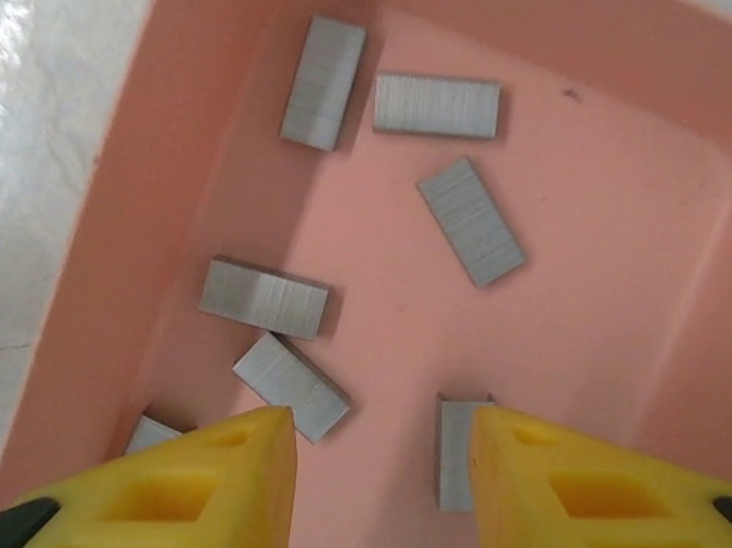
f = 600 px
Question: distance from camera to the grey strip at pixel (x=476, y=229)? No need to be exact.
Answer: 5 in

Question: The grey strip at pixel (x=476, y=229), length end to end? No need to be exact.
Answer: 1 in

